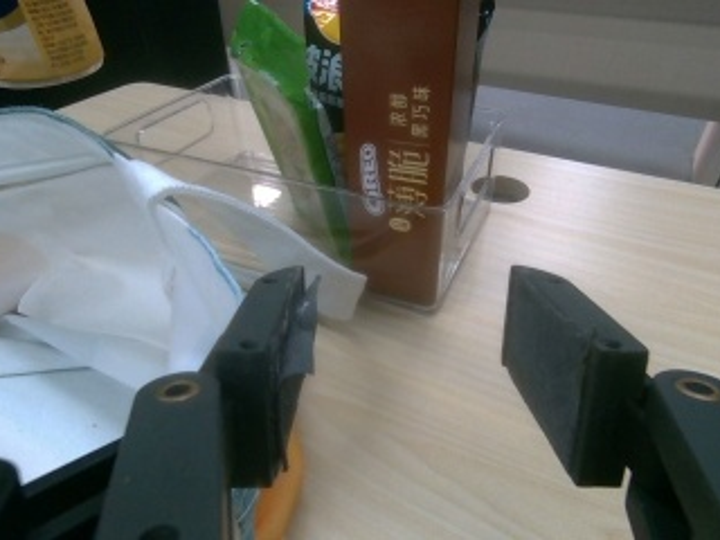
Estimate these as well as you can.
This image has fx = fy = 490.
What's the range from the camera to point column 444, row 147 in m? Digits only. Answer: 0.235
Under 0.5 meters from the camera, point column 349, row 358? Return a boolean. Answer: True
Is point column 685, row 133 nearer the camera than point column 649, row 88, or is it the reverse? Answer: point column 649, row 88
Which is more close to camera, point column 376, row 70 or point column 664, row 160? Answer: point column 376, row 70
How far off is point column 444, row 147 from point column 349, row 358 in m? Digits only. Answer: 0.127
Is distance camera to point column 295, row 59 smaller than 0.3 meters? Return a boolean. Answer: True
